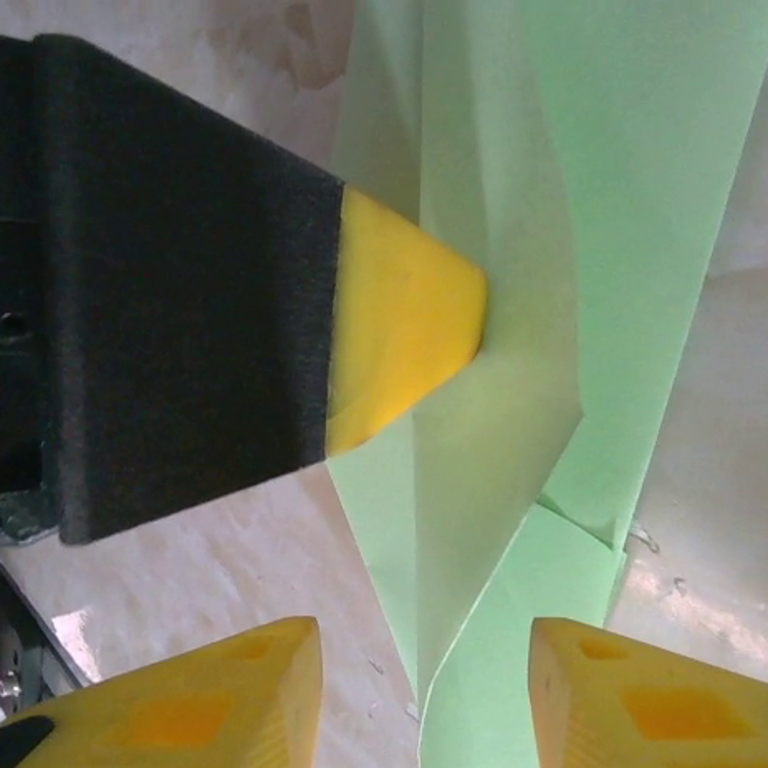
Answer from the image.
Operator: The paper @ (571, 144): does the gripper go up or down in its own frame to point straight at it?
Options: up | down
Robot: up
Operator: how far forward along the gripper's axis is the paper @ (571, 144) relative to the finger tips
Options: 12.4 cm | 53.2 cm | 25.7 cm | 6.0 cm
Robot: 6.0 cm
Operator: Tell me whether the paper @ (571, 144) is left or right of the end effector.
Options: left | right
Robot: right
